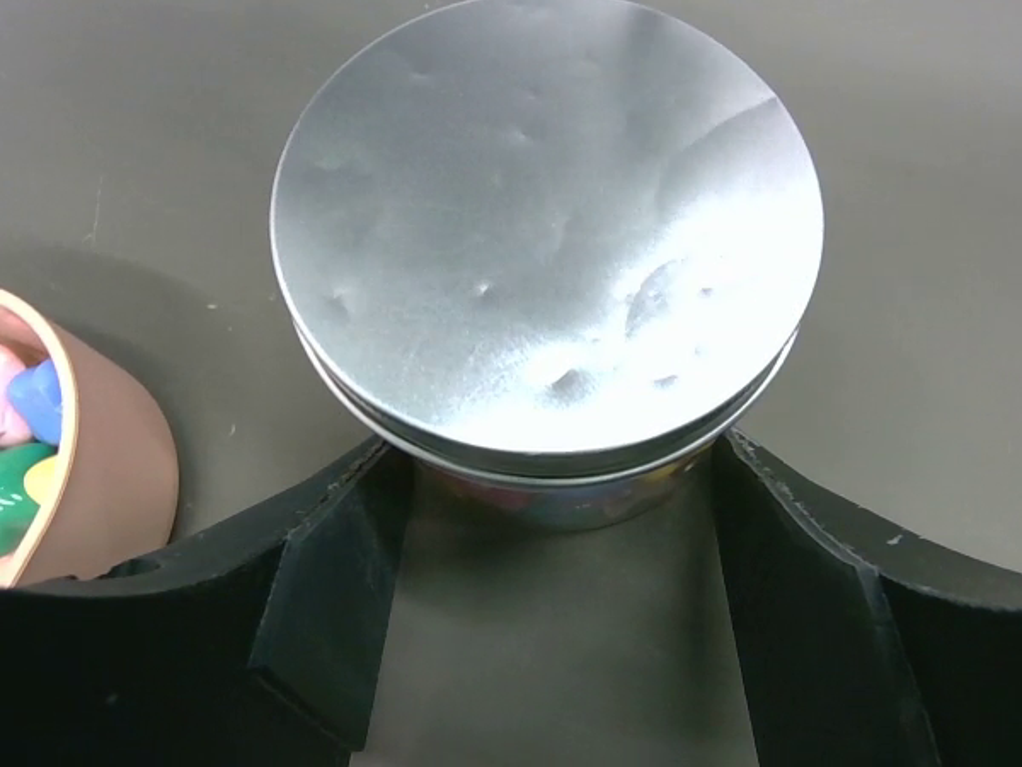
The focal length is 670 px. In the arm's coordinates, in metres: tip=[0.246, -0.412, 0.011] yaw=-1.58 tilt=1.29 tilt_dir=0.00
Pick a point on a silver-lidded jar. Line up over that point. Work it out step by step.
Silver-lidded jar: at (547, 203)
Where the gripper would land: (558, 444)
Error right in the picture ~ 0.001 m
Error up in the picture ~ 0.017 m
Picture right, in the arm's axes = (cos(yaw), sin(yaw)) = (cos(-1.58), sin(-1.58)) = (-0.009, -1.000)
Picture up, in the arm's axes = (-sin(yaw), cos(yaw)) = (1.000, -0.009)
Move = error right * picture right + error up * picture up = 0.001 * (-0.009, -1.000) + 0.017 * (1.000, -0.009) = (0.017, -0.001) m
Target = tip + move = (0.246, -0.412) + (0.017, -0.001) = (0.263, -0.413) m
Distance to move = sqrt(0.017**2 + (-0.001)**2) = 0.017 m
Lined up before moving (within 0.02 m)? 0.017 < 0.02, so yes
